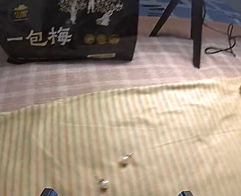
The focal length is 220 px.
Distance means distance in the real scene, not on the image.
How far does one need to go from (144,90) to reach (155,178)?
13.8 cm

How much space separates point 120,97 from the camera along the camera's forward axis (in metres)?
0.309

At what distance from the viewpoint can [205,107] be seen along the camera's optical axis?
31.1cm

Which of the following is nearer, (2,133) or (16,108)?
(2,133)

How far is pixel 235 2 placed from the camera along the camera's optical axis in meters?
1.736

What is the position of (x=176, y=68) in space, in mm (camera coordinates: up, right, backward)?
(56, 100, -383)

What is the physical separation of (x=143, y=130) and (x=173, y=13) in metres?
0.501

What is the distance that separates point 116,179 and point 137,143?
0.181 ft

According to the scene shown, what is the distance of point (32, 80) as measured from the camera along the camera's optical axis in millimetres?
326

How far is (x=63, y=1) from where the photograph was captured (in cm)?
31.2

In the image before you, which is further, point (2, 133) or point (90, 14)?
point (90, 14)

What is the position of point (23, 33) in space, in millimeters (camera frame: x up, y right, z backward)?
(112, -158, -325)

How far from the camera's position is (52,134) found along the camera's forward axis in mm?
254

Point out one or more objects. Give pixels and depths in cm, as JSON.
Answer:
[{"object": "black snack bag", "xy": [66, 21], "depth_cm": 32.8}, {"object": "yellow striped cloth", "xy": [8, 162], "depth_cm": 21.9}, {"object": "black tripod", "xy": [197, 7], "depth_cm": 36.2}]

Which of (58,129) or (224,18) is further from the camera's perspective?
(224,18)

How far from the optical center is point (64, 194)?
0.201 metres

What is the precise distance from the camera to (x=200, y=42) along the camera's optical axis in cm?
39.2

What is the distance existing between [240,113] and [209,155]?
11.3 centimetres
